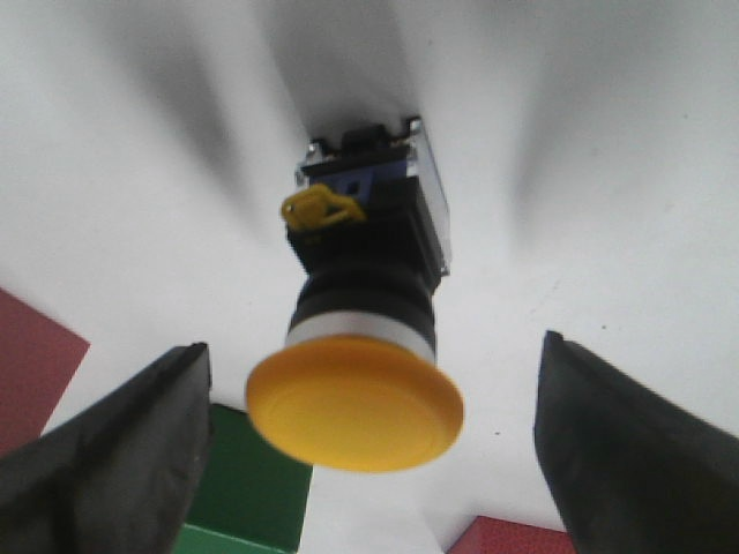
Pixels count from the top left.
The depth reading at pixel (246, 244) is 5.9 inches.
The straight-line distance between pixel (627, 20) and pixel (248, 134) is 3.0 inches.
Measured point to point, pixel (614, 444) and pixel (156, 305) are 5.3 inches apart.
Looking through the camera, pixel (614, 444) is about 3.4 inches away.
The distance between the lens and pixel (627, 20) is 3.9 inches.
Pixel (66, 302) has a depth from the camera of 7.0 inches.
